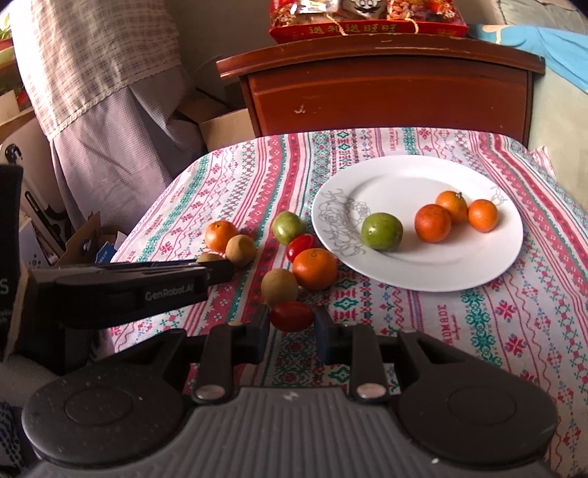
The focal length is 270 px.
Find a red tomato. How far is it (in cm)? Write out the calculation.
Location: (291, 316)
Opposite edges: (290, 301), (293, 332)
Span in pixels = √((293 − 290)² + (332 − 301)²) = 31 px
Physical span ≈ 1.6 cm
Distance from the camera = focal length × physical span ÷ span in pixels = 270 × 1.6 ÷ 31 = 13.9 cm
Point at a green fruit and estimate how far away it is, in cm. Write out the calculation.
Location: (381, 231)
Opposite edges: (379, 251), (384, 212)
Span in pixels = √((384 − 379)² + (251 − 212)²) = 39 px
Physical span ≈ 3.0 cm
Distance from the camera = focal length × physical span ÷ span in pixels = 270 × 3.0 ÷ 39 = 20.8 cm
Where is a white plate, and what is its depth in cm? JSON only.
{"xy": [477, 265], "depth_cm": 17.3}
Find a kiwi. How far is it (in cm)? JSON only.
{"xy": [279, 287], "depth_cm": 18.3}
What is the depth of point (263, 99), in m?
0.34
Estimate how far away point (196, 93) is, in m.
0.63
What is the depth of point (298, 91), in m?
0.33
